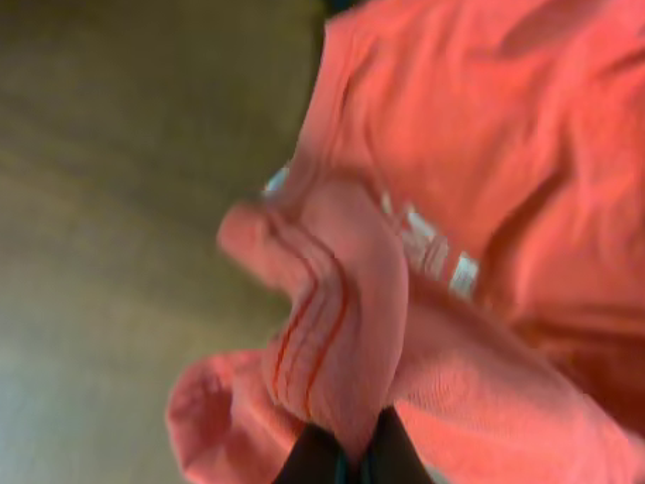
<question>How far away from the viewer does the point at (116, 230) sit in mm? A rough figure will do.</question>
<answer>Estimated at 286 mm.</answer>
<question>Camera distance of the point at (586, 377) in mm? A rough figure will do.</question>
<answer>That's 313 mm.</answer>
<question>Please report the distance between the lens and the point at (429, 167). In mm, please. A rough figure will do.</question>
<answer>315 mm, roughly.</answer>
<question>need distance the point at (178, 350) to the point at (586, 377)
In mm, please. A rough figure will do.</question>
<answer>roughly 279 mm</answer>
